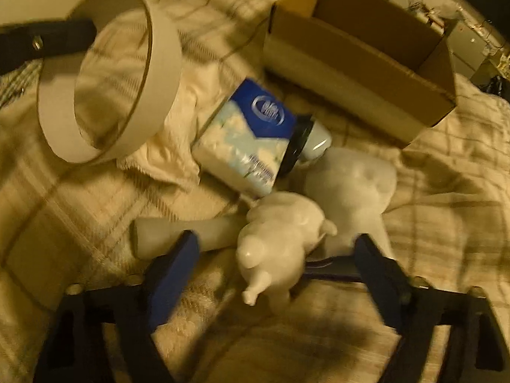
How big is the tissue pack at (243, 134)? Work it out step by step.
Real size ≈ 5.4 cm
Edge pixels: (214, 115), (281, 161)
Apparent size = √((281 - 214)² + (161 - 115)²) = 81 px
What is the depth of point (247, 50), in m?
0.257
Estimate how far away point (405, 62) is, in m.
0.328
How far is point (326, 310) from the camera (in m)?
0.103
